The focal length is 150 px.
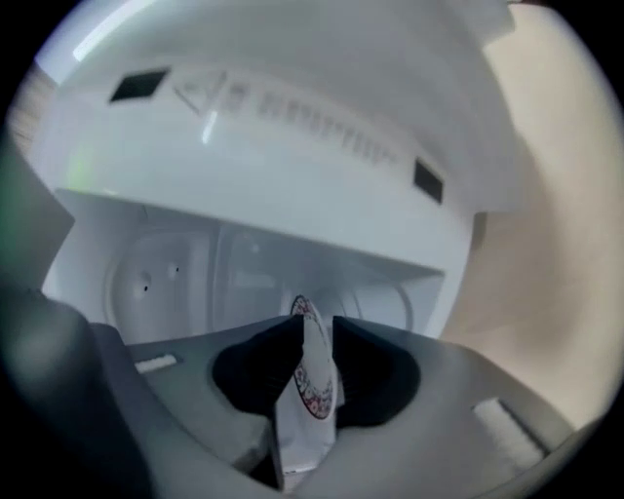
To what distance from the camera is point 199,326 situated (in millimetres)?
186
